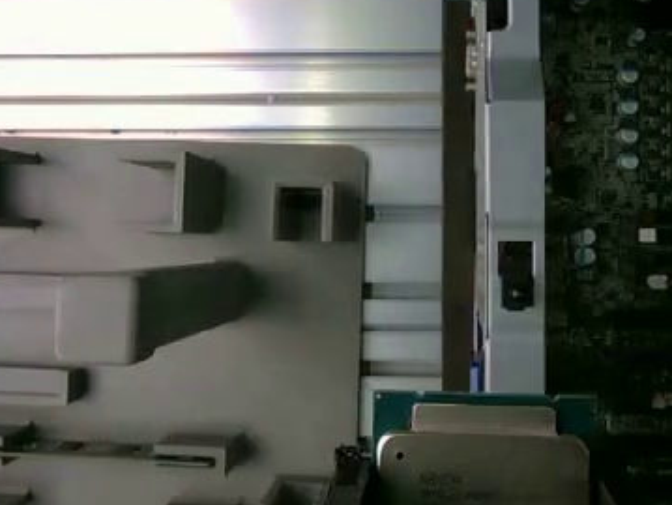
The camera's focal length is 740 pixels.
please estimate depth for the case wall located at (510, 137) 8.1 in
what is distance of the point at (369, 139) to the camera 15.0 in
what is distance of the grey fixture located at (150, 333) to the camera 10.6 in
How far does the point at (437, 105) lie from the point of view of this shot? 14.8 in
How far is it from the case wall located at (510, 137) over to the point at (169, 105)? 9.5 in
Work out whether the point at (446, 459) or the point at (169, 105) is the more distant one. The point at (169, 105)
